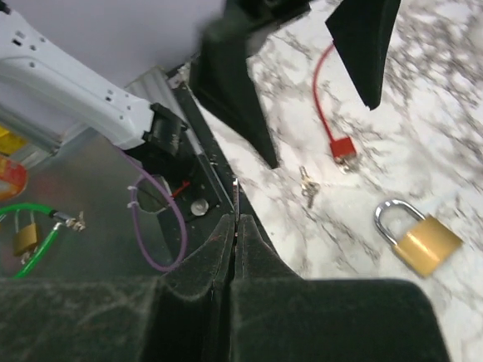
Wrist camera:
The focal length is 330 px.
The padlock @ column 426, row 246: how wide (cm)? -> To grasp the padlock @ column 426, row 246, the gripper must open about 6.2 cm.
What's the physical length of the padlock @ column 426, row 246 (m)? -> The longest visible dimension of the padlock @ column 426, row 246 is 0.103 m.
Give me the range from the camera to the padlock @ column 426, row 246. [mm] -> Seen from the camera, the padlock @ column 426, row 246 lies at a depth of 394 mm.
